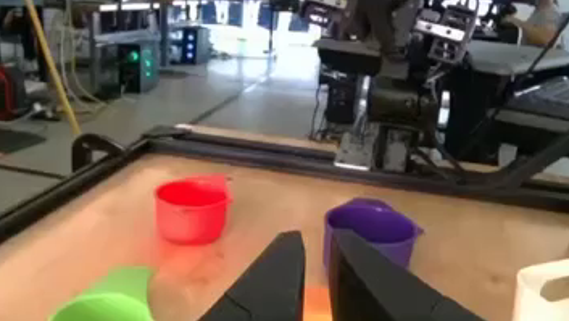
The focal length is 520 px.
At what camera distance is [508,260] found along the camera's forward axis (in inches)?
21.69

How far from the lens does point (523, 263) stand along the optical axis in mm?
546

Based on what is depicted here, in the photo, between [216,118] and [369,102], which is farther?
[216,118]

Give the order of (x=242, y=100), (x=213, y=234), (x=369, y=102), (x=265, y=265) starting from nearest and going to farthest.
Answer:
(x=265, y=265) < (x=213, y=234) < (x=369, y=102) < (x=242, y=100)

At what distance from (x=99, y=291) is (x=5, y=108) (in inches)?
155.15

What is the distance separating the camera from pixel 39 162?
3.12 meters

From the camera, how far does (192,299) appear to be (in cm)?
43.3

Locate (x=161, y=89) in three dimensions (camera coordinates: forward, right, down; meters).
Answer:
(4.757, -1.125, -0.647)

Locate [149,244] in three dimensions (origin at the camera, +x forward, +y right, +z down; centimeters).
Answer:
(52.0, -13.7, 8.5)

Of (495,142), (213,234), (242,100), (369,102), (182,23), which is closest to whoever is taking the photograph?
(213,234)

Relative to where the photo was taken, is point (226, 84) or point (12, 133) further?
point (226, 84)

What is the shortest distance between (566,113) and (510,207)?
0.33 meters

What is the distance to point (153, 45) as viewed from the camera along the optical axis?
461.9cm

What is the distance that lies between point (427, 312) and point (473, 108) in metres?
1.03

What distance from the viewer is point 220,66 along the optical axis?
206.72 inches

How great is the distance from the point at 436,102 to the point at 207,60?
476.2 centimetres

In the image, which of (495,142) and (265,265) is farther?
(495,142)

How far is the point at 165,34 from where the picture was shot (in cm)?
484.5

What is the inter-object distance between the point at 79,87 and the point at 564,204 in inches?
166.76

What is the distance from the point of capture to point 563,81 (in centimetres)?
121.0

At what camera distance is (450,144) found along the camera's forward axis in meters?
1.07

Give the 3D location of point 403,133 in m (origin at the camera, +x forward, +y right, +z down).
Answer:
(0.731, 0.164, -0.038)

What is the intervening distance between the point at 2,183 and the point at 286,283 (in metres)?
3.13
